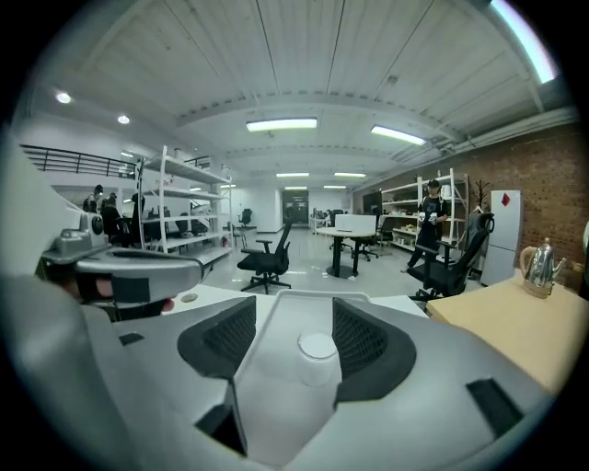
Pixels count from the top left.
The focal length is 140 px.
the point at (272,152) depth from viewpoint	3.5 metres
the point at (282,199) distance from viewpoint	5.9 metres
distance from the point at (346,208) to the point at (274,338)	5.8 metres
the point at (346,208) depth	5.5 metres
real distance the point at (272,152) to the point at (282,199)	2.5 metres
